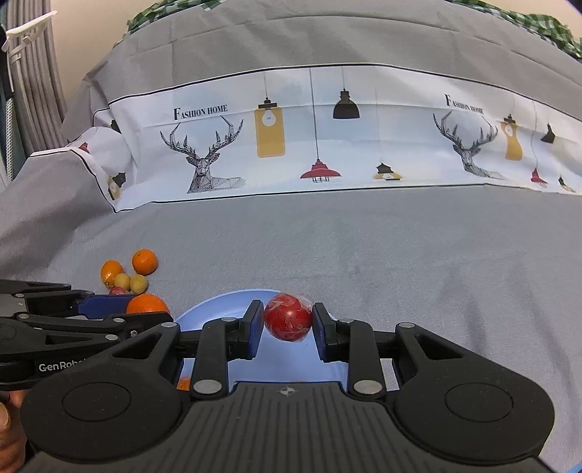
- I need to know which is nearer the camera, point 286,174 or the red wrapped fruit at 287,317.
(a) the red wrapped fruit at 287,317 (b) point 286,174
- a
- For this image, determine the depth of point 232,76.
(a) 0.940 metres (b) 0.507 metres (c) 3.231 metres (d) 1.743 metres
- b
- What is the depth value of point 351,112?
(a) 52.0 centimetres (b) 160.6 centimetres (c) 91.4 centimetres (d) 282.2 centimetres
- a
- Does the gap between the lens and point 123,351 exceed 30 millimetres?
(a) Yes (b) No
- a
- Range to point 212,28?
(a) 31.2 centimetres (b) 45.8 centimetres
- b
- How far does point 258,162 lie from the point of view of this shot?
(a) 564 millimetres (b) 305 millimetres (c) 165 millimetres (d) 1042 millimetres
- a
